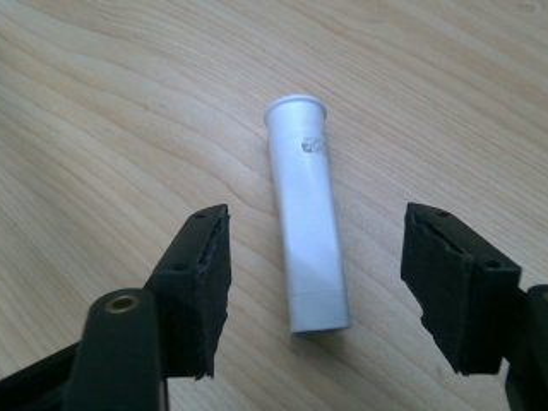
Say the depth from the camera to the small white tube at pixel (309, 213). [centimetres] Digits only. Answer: 13.2
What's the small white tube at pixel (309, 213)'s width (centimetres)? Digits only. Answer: 2.0
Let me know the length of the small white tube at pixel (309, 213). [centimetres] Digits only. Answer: 8.8
